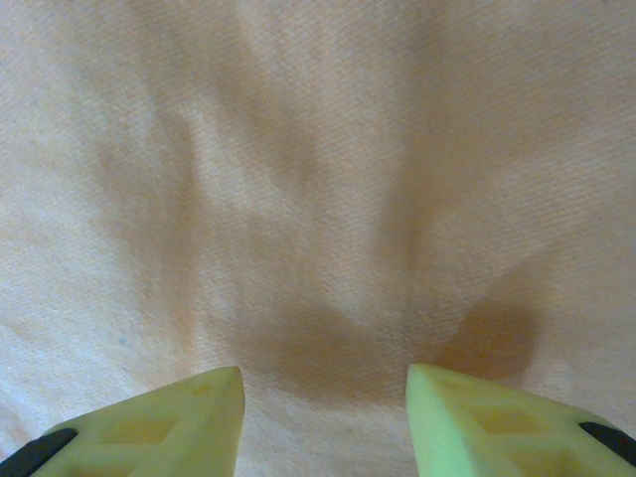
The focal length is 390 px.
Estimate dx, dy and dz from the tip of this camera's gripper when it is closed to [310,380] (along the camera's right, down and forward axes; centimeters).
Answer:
(-0.4, 0.3, 1.3)

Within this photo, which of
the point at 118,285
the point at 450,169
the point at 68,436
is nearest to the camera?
the point at 68,436

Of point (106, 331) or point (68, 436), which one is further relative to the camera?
point (106, 331)

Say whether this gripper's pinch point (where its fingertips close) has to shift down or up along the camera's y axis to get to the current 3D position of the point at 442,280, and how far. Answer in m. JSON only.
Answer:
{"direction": "up", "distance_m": 0.025}

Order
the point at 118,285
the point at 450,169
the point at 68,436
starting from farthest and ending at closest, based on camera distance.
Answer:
the point at 118,285
the point at 450,169
the point at 68,436

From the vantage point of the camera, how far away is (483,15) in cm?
7.7

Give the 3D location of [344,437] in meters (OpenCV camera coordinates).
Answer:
(0.007, 0.057, 0.109)

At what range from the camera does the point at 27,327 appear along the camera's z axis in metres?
0.116

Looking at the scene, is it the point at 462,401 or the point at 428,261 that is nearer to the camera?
the point at 462,401

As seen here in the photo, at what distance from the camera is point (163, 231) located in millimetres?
102

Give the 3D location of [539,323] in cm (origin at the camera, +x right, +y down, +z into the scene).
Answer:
(5.1, 2.0, 9.0)

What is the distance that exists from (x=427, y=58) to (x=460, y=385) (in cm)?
6.8

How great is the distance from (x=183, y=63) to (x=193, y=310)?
0.064 metres

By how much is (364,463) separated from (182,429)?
0.067 meters

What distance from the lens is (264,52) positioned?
0.087 m

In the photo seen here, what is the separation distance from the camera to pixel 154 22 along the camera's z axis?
0.090 meters

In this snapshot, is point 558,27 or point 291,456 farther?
point 291,456

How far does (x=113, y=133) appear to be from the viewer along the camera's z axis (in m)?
0.096

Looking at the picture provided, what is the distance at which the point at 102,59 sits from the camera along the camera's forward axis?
92 millimetres

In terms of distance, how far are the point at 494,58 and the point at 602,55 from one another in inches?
0.77

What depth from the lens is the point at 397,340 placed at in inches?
3.88

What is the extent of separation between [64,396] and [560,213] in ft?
0.484

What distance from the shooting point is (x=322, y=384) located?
0.346ft

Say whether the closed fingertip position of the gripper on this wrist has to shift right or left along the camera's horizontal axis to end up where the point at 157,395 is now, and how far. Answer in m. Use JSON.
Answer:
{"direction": "left", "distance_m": 0.033}

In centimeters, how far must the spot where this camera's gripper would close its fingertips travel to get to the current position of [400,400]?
2.3

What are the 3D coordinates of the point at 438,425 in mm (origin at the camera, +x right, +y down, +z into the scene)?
(22, 35, 71)

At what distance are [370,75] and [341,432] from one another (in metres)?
0.094
